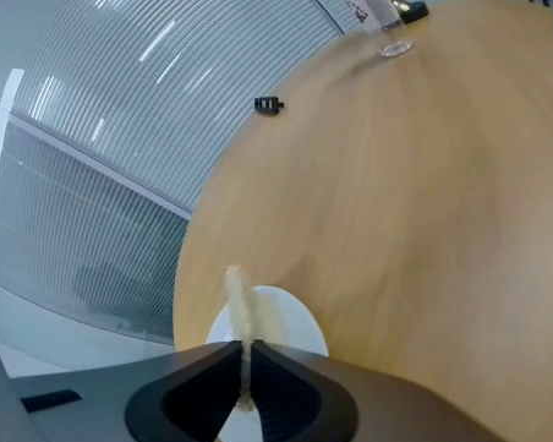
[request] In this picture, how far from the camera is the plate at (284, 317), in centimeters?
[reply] 13.4 cm
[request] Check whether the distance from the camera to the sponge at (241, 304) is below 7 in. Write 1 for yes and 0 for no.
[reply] 1
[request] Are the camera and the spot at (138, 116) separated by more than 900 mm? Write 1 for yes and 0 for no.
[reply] 0
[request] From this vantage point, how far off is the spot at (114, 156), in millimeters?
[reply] 550 mm
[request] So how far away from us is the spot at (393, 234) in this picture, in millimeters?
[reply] 121 mm
